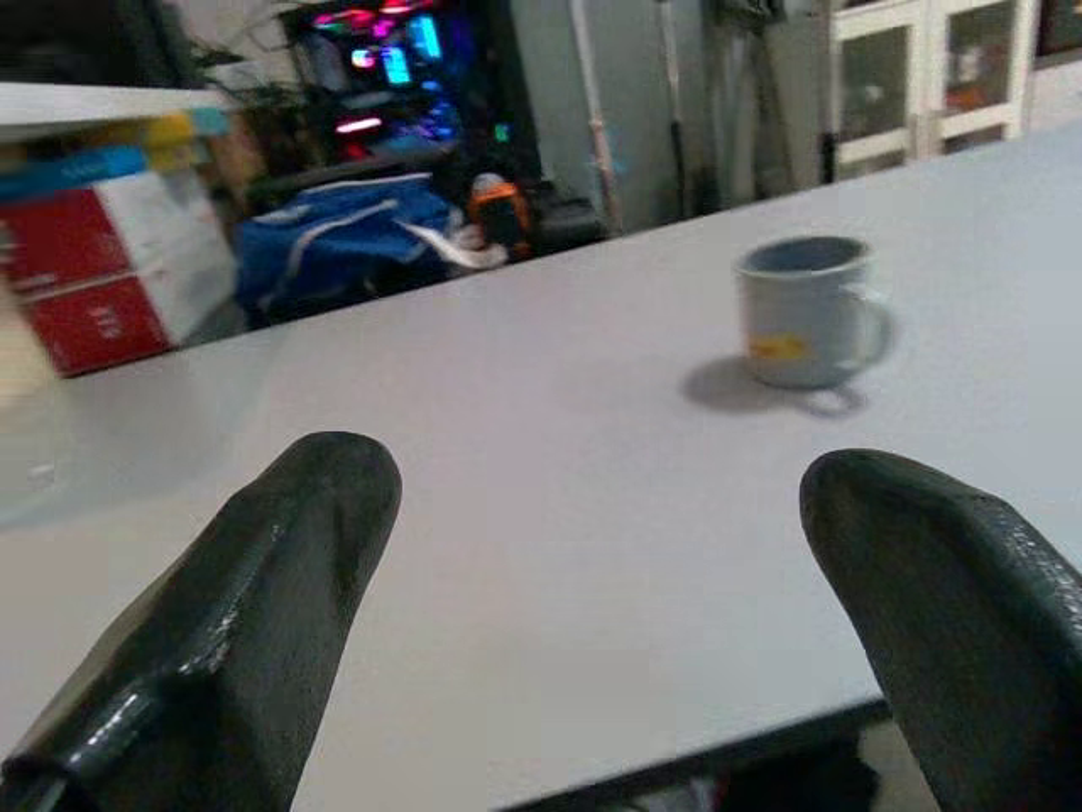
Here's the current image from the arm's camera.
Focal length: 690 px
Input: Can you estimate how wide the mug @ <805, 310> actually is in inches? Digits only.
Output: 3.4
